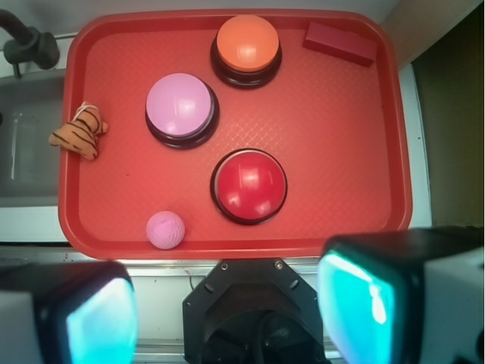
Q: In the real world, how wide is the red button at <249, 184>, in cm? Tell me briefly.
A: 8.0 cm
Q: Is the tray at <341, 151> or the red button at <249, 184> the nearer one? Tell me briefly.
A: Looks like the red button.
